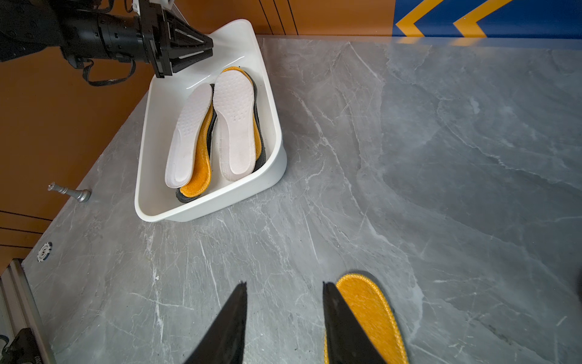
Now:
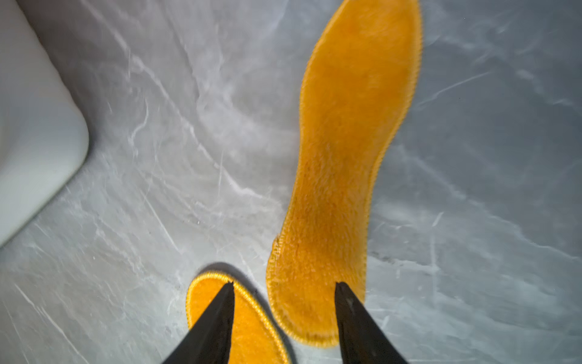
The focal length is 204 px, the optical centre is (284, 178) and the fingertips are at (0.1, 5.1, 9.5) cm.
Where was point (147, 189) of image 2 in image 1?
[308, 212]
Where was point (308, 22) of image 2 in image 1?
[449, 146]
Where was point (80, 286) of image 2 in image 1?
[240, 258]
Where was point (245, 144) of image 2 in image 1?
[386, 206]
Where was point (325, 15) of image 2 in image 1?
[463, 145]
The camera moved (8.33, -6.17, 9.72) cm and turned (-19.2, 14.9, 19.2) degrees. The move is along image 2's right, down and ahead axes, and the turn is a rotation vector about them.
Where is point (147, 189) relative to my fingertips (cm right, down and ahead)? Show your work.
In image 1: (308, 212)
Lens distortion: small
Corrected for the turn = (308, 212) rotated by (19.2, -14.9, -19.2) degrees = (253, 143)
Shift in x = 253 - 147 = 106 px
Pixels from centre = 253 - 284 = -31 px
Depth = (focal length · move right - pixels from centre · move ahead) / shift = (204 · 8.33 - (-31) · 9.72) / 106 = (1699.32 - (-301.32)) / 106 = 2000.64 / 106 = 18.9 cm
Right of the camera = (x - centre x) · depth / focal length = (147 - 284) · 18.9 / 204 = -12.7 cm
Down from the camera = (y - centre y) · depth / focal length = (189 - 178) · 18.9 / 204 = 1.0 cm
Offset = (right, down, depth) - fingertips = (-12.7, 1.0, 18.9) - (0.1, 5.1, 9.5) = (-12.8, -4.1, 9.4) cm
Between the fingers? no
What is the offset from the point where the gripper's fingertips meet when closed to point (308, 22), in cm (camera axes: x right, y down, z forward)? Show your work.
In image 1: (449, 146)
Lens distortion: small
Corrected for the turn = (449, 146) rotated by (19.2, -14.9, -19.2) degrees = (363, 35)
Shift in x = 363 - 308 = 55 px
Pixels from centre = 363 - 284 = 79 px
Depth = (focal length · move right - pixels from centre · move ahead) / shift = (204 · 8.33 - 79 · 9.72) / 55 = (1699.32 - 767.88) / 55 = 931.44 / 55 = 16.9 cm
Right of the camera ≈ 2.0 cm
Down from the camera ≈ -12.0 cm
Offset = (right, down, depth) - fingertips = (2.0, -12.0, 16.9) - (0.1, 5.1, 9.5) = (1.9, -17.1, 7.4) cm
Between the fingers? no
